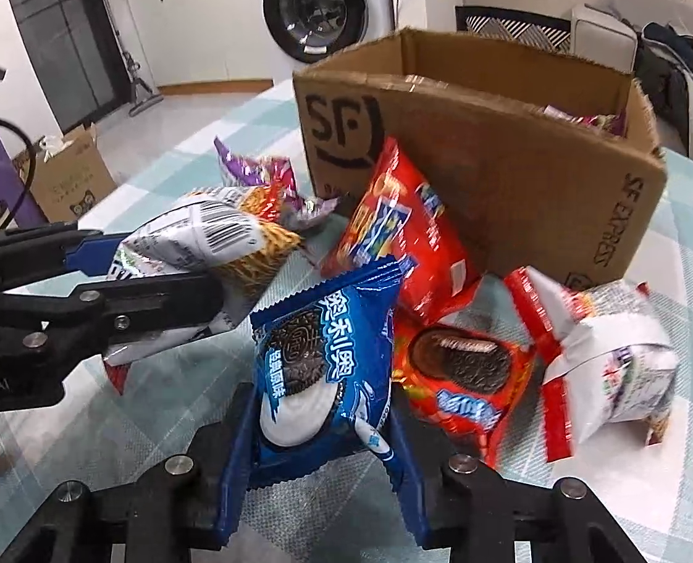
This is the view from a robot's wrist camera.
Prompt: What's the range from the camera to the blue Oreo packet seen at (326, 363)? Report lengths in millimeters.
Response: About 105 millimeters

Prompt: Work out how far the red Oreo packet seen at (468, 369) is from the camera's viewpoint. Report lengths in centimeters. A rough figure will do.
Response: About 15 centimeters

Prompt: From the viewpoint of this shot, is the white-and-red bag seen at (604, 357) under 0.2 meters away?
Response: Yep

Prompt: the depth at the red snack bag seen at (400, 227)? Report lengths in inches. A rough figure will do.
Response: About 7 inches

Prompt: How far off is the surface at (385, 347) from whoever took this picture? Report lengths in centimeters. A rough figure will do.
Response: About 11 centimeters

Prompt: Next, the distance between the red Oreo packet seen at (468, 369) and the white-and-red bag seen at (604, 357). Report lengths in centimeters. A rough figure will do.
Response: About 6 centimeters

